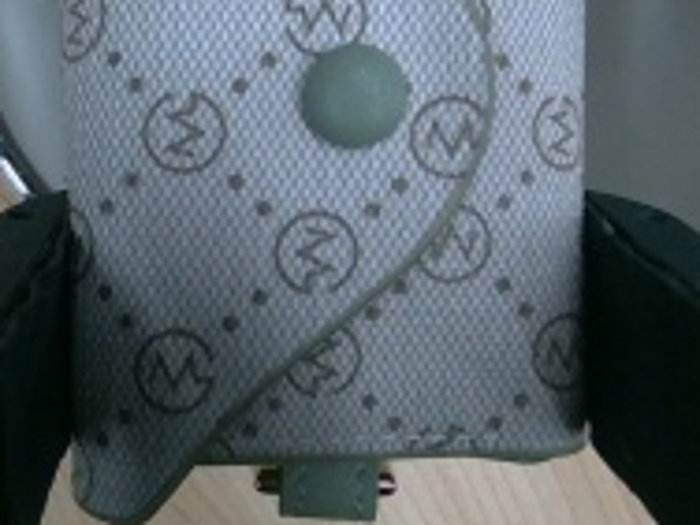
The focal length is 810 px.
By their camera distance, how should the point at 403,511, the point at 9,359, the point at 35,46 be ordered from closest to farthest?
the point at 9,359
the point at 35,46
the point at 403,511

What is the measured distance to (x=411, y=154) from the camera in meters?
0.08

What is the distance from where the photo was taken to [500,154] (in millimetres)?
86

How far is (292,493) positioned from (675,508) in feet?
0.12

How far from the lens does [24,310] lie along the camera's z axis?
0.232ft

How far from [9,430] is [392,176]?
44 mm

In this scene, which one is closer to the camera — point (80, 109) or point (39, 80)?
point (80, 109)

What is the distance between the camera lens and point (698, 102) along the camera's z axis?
0.12 metres

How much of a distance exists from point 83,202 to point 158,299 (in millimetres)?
13

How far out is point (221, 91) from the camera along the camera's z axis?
0.266 ft

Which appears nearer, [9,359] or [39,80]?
[9,359]

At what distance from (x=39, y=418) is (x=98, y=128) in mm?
30

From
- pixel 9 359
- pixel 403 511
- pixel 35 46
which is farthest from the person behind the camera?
pixel 403 511

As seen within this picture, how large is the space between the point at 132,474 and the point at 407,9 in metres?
0.06

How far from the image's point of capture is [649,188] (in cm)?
12.4

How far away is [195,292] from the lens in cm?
8.4

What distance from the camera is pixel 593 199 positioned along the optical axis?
9.7 centimetres

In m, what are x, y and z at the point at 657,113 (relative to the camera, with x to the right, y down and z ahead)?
(0.044, -0.022, 0.122)

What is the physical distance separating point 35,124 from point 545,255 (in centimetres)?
7.6

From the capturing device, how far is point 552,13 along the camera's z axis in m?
0.09

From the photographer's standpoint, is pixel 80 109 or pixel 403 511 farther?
pixel 403 511

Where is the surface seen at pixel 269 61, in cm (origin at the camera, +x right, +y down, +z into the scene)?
(-0.8, -2.1, 8.1)

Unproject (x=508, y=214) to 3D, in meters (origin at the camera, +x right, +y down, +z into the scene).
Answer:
(0.016, -0.005, 0.088)
